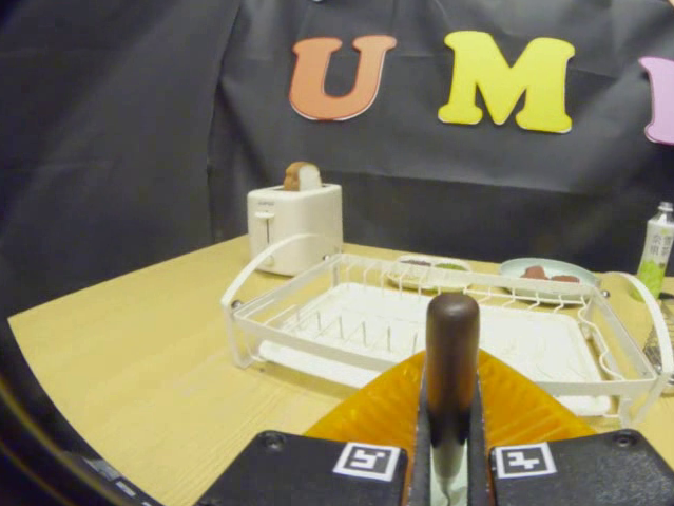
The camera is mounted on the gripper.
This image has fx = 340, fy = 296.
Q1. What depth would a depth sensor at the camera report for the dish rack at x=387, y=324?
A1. 428 mm, roughly.

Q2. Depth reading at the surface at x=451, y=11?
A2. It's roughly 670 mm from the lens.

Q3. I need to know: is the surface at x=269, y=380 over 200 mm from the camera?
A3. yes

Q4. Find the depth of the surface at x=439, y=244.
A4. The surface at x=439, y=244 sits about 850 mm away.

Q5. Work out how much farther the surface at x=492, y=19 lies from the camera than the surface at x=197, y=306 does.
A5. It's 161 mm farther away.

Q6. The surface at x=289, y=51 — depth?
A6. About 862 mm.

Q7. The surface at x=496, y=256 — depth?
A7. The camera is 798 mm from the surface at x=496, y=256.

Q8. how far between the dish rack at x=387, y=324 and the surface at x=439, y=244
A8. approx 486 mm

